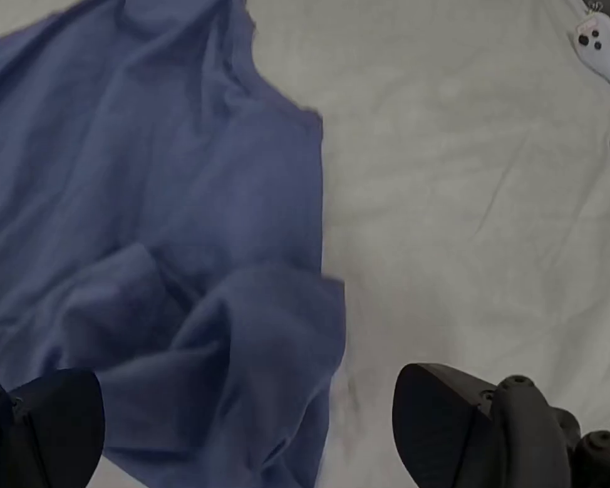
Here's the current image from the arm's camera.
The distance between the lens and point (430, 426) is 0.075 meters.
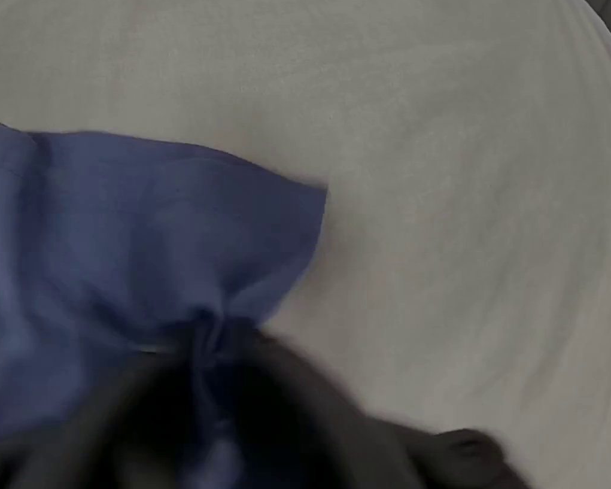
The distance between the lens and point (506, 96) is 0.182 meters.
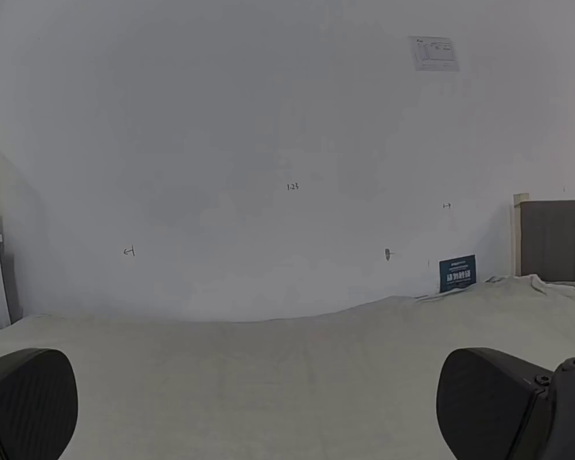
The distance between the lens and point (110, 270) is 1.163 meters.
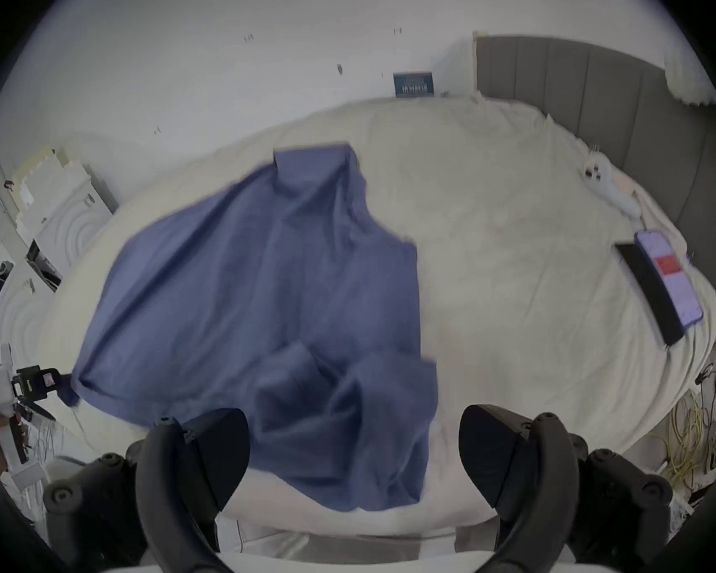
The distance between the lens and point (430, 174) is 0.314 meters.
